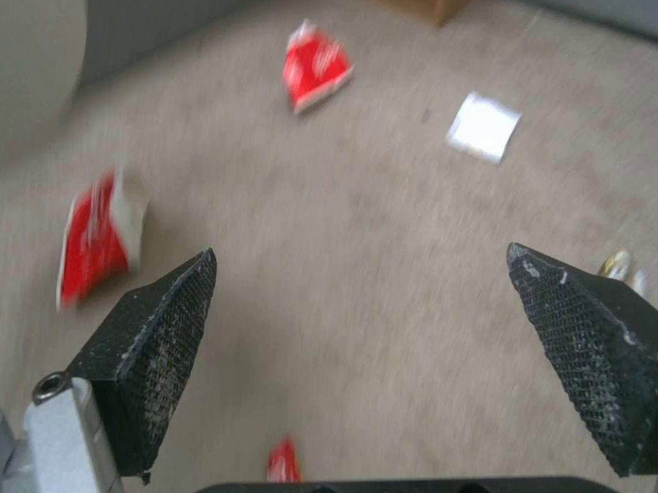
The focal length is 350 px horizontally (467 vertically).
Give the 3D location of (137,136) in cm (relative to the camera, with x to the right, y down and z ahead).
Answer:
(-30.2, -13.0, 54.3)

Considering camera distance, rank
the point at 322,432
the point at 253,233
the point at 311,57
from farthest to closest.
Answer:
1. the point at 311,57
2. the point at 253,233
3. the point at 322,432

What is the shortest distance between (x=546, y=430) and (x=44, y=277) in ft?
1.827

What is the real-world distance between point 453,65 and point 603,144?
28.5cm

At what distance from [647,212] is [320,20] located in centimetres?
66.9

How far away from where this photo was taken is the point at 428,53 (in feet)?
2.372

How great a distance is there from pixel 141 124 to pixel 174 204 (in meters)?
0.165

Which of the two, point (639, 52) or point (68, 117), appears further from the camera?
point (639, 52)

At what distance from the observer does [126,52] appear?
61.4 cm

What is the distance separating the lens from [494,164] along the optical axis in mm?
526

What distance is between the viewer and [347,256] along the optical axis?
0.421m

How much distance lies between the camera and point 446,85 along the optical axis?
25.79 inches

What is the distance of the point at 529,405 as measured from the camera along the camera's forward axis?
0.327 meters

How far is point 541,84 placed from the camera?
66.4cm

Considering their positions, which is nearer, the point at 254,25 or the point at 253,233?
the point at 253,233

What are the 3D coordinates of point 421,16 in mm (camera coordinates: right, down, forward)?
(224, -418, 833)

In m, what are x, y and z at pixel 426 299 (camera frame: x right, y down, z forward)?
(0.110, 0.045, 0.390)

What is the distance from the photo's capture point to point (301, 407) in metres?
0.323

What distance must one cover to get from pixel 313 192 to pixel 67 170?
359 millimetres

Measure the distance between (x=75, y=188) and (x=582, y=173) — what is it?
73.9cm

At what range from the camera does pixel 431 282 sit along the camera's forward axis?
40.3cm

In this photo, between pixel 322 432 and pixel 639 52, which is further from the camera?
pixel 639 52

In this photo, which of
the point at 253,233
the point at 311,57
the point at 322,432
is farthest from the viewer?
the point at 311,57
